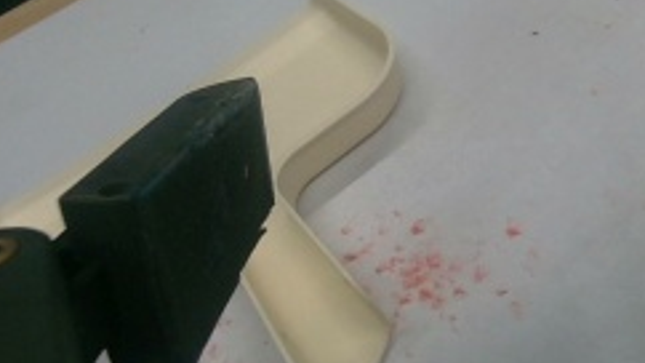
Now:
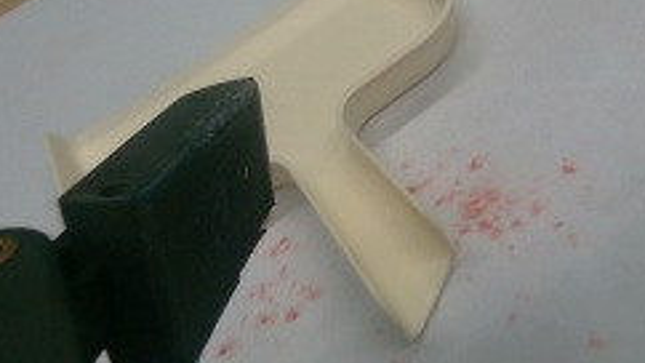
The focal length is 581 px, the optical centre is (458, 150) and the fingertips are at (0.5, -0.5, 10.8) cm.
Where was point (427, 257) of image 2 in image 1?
[363, 332]
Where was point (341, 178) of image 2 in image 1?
[274, 249]
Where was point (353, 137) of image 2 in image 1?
[287, 204]
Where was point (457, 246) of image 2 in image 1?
[396, 319]
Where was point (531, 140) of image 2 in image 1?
[475, 201]
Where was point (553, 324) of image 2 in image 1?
out of view
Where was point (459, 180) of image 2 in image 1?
[400, 245]
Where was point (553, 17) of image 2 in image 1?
[498, 72]
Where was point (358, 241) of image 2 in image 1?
[288, 318]
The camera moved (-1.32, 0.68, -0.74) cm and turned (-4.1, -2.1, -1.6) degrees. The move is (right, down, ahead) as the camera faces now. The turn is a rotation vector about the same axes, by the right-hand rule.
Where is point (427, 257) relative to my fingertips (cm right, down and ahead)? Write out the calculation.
Match in image 1: (363, 332)
Lens distortion: small
Without the rotation = (363, 332) rotated by (4.1, 2.1, 1.6) degrees = (382, 284)
Disparity in x = 382 − 427 = -45 px
Pixels from centre = 382 − 458 = -76 px
Depth = (focal length × move right − pixels from centre × move ahead) ÷ disparity = (581 × (-1.32) − (-76) × (-0.74)) ÷ (-45) = (-766.92 − 56.24) ÷ (-45) = -823.16 ÷ (-45) = 18.3 cm
Right of the camera = (x − centre x) × depth ÷ focal length = (427 − 458) × 18.3 ÷ 581 = -1.0 cm
Down from the camera = (y − centre y) × depth ÷ focal length = (257 − 150) × 18.3 ÷ 581 = 3.4 cm
Offset = (right, down, depth) − fingertips = (-1.0, 3.4, 18.3) − (0.5, -0.5, 10.8) = (-1.5, 3.9, 7.5) cm
If I closed now, would that point be between the fingertips? no
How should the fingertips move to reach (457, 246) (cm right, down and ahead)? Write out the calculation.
Match in image 1: (396, 319)
Lens distortion: small
Without the rotation = (396, 319) rotated by (4.1, 2.1, 1.6) degrees = (414, 273)
Disparity in x = 414 − 457 = -43 px
Pixels from centre = 414 − 458 = -44 px
Depth = (focal length × move right − pixels from centre × move ahead) ÷ disparity = (581 × (-1.32) − (-44) × (-0.74)) ÷ (-43) = (-766.92 − 32.56) ÷ (-43) = -799.48 ÷ (-43) = 18.6 cm
Right of the camera = (x − centre x) × depth ÷ focal length = (457 − 458) × 18.6 ÷ 581 = 0.0 cm
Down from the camera = (y − centre y) × depth ÷ focal length = (246 − 150) × 18.6 ÷ 581 = 3.1 cm
Offset = (right, down, depth) − fingertips = (0.0, 3.1, 18.6) − (0.5, -0.5, 10.8) = (-0.5, 3.6, 7.8) cm
If I closed now, would that point be between the fingertips? no
